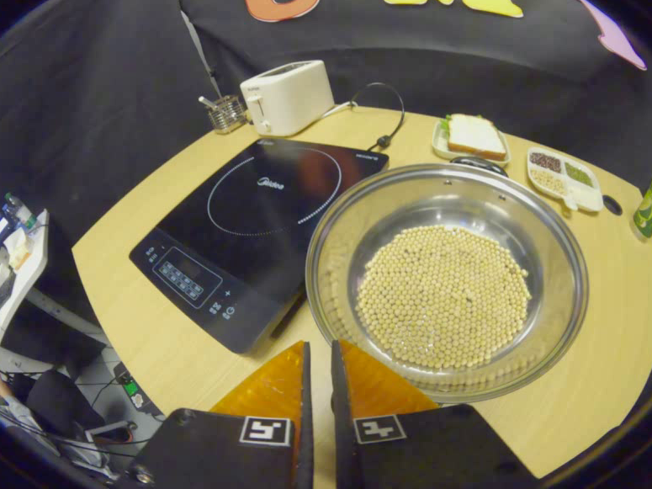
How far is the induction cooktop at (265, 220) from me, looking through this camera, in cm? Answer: 32 centimetres.
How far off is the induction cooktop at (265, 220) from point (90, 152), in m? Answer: 1.03 metres.
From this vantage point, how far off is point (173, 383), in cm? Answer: 24 centimetres.
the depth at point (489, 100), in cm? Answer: 51 centimetres.
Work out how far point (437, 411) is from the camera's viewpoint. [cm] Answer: 7 centimetres.
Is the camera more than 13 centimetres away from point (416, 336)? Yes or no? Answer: Yes.
